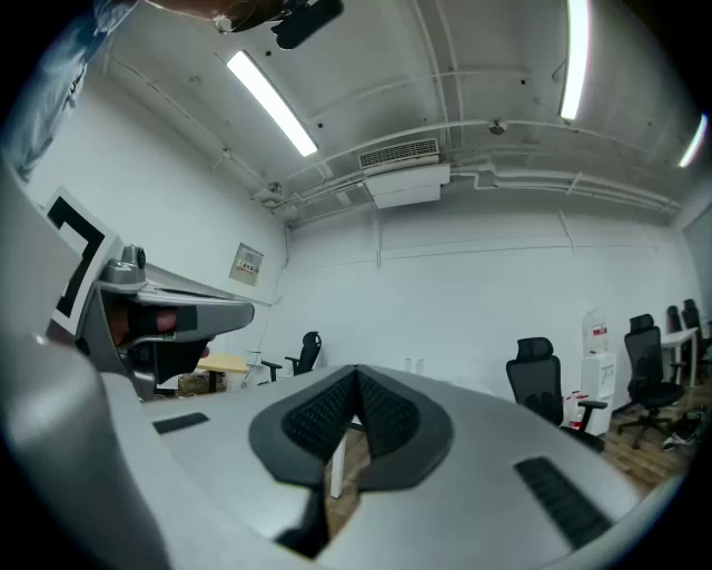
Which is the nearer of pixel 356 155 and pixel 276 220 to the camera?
pixel 356 155

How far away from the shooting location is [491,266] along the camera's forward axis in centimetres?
154.3

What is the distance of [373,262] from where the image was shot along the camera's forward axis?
2142mm

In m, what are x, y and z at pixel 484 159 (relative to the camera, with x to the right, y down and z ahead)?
(1.393, -1.343, 1.328)

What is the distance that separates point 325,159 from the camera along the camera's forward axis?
1612mm

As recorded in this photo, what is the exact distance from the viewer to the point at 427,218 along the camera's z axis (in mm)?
2030

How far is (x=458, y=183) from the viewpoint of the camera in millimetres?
1970

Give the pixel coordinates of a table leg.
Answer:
(336, 474)

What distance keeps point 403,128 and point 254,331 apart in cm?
331.8

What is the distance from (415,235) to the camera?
202.8cm

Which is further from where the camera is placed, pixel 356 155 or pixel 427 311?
pixel 356 155

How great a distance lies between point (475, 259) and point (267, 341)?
3.12 m

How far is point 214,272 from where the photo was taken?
172.5cm

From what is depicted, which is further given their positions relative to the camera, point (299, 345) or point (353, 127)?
point (299, 345)

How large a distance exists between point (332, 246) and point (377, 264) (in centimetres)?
82.4

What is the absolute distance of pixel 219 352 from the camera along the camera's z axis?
168.8 cm

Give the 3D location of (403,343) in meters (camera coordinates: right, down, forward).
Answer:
(0.491, 0.646, 1.690)

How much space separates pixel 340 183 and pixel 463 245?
174.4 cm
